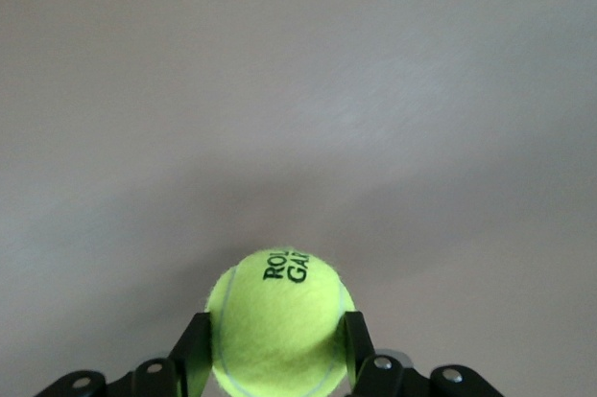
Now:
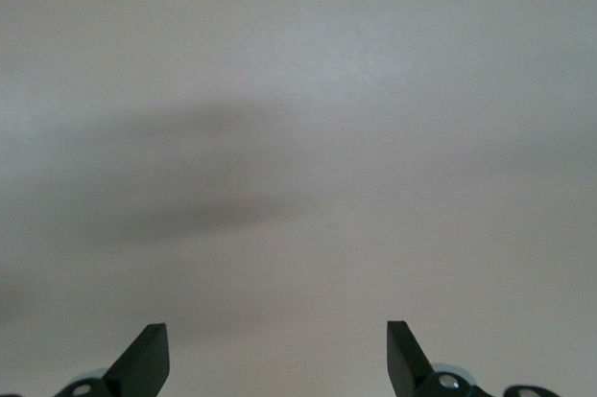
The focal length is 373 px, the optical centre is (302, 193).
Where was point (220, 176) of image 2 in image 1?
hidden
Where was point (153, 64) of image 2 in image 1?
[174, 113]
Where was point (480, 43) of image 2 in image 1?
out of view
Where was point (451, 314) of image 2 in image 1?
out of view
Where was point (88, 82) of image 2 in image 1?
[84, 164]
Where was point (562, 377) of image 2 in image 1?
out of view
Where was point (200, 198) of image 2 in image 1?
hidden
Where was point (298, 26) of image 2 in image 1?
out of view
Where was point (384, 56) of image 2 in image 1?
[539, 6]
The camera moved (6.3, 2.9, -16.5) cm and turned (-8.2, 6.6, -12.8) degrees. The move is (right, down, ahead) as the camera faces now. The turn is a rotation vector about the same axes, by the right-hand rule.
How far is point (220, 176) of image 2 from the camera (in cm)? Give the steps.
In image 1: hidden, so can't triangulate
Depth by eye ≈ 42.2 cm
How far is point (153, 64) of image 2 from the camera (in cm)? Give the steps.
In image 1: (174, 113)
Lens distortion: small
Without the rotation = (174, 113) rotated by (8.2, -6.6, 12.8) degrees = (146, 15)
Disparity in y = 15 - 64 = -49 px
Pixels from centre = 15 - 193 = -178 px
Depth = (focal length · move down - pixels from centre · move ahead) / disparity = (373 · 2.9 - (-178) · (-16.5)) / (-49) = (1081.7 - 2937) / (-49) = -1855.3 / (-49) = 37.9 cm
